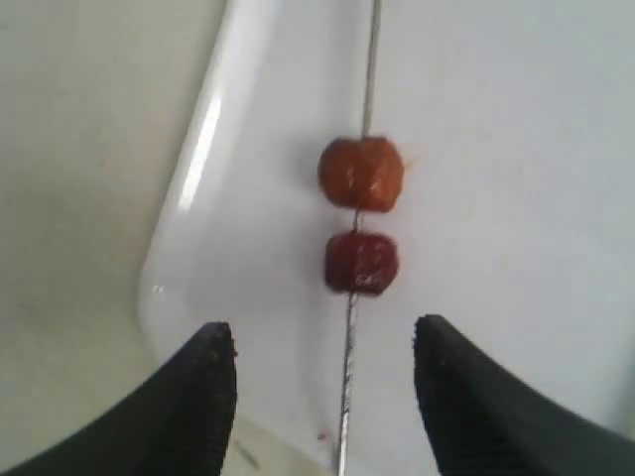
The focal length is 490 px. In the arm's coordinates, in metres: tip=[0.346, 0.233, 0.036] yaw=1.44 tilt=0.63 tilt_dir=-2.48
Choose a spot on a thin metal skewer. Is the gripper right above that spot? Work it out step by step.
Thin metal skewer: at (369, 96)
Spot straight below the gripper: (386, 329)
Error right in the picture: about -0.009 m
Error up in the picture: about 0.083 m
Picture right, in the arm's axes = (cos(yaw), sin(yaw)) = (cos(1.44), sin(1.44)) = (0.130, 0.991)
Picture up, in the arm's axes = (-sin(yaw), cos(yaw)) = (-0.991, 0.130)
Move = error right * picture right + error up * picture up = -0.009 * (0.130, 0.991) + 0.083 * (-0.991, 0.130) = (-0.083, 0.002) m
Goal = tip + move = (0.346, 0.233) + (-0.083, 0.002) = (0.263, 0.235) m
Length of the move = sqrt((-0.083)^2 + 0.002^2) = 0.083 m
Lined up (within 0.02 m)? 0.083 >= 0.02, so no
